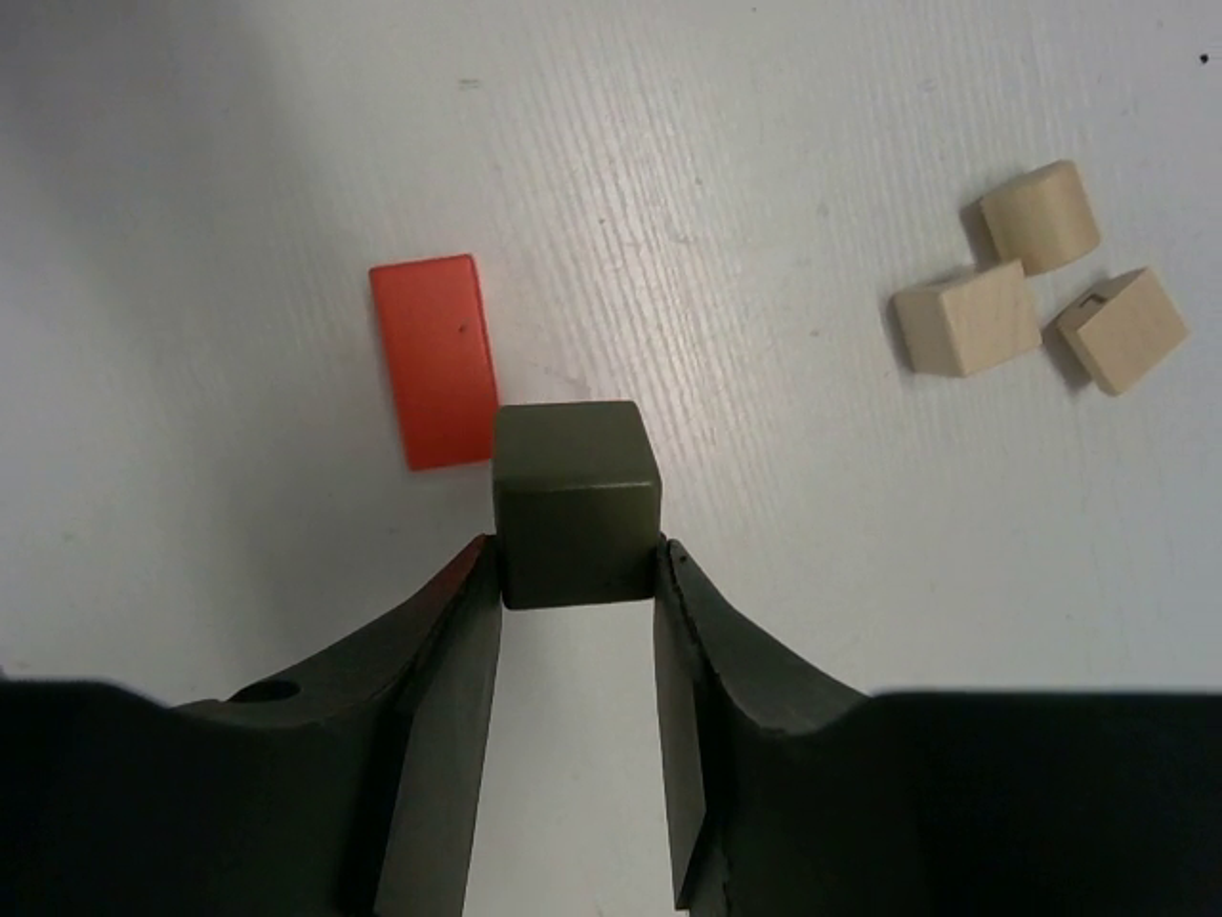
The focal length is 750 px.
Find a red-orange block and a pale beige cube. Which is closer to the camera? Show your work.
Red-orange block: pixel (426, 300), depth ≈ 21.1 cm
Pale beige cube: pixel (969, 323), depth ≈ 23.4 cm
Comparison: 21.1 < 23.4
Answer: red-orange block
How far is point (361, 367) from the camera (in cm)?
24.0
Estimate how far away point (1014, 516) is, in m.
0.281
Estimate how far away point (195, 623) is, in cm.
24.7
